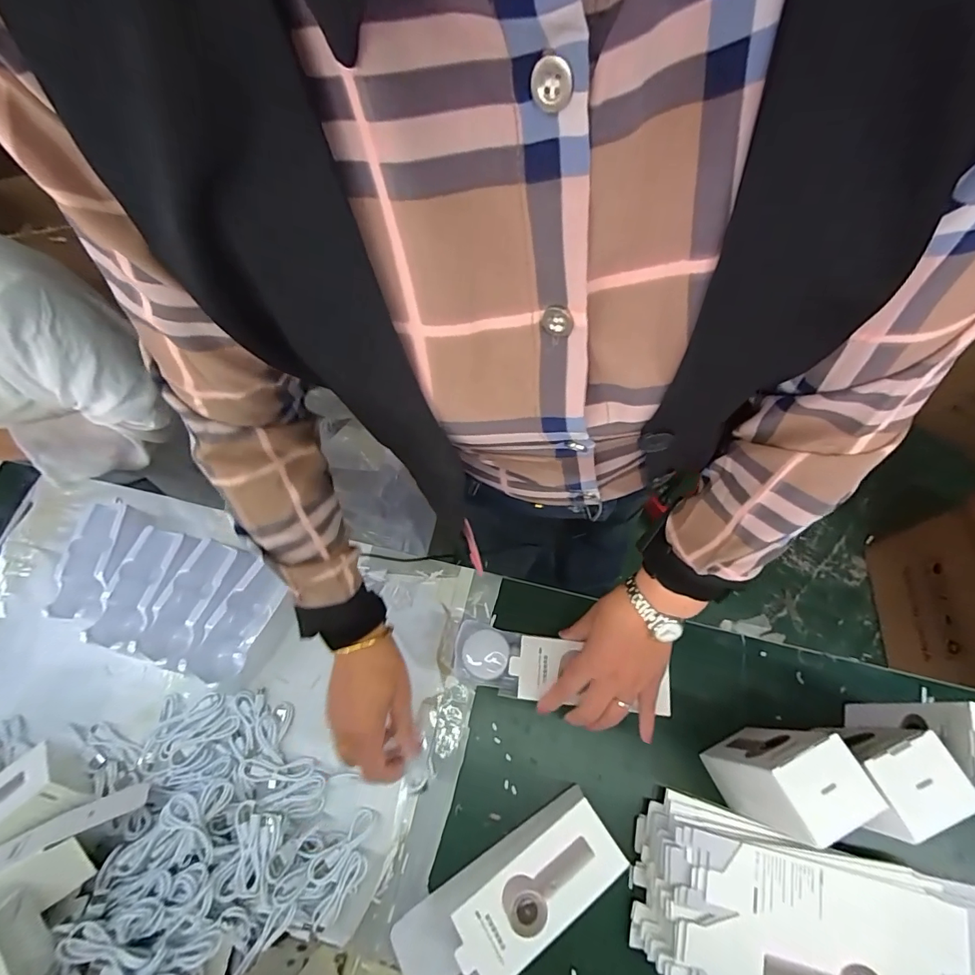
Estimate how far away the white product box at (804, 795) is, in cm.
45.1
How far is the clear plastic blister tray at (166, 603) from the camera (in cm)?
61.1
